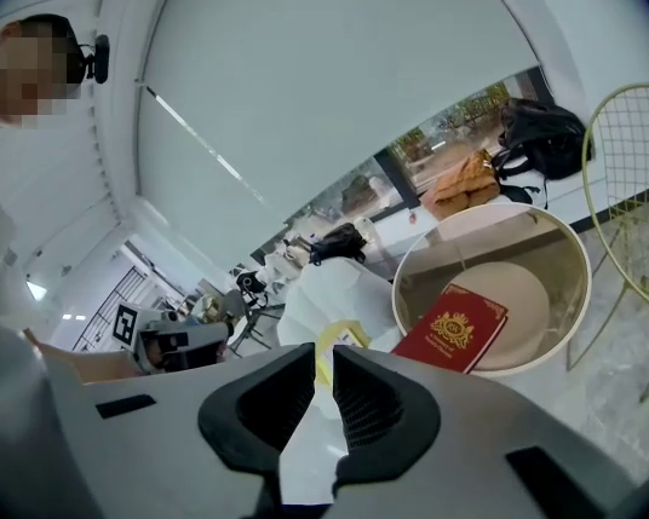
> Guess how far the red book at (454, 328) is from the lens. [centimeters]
35.6 centimeters
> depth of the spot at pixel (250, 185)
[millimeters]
1219 millimeters
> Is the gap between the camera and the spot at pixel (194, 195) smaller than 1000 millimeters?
nope
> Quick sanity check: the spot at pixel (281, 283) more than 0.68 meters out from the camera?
yep
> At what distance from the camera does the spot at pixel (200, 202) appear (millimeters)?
1543 millimeters
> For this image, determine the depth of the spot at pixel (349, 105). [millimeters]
691 millimeters
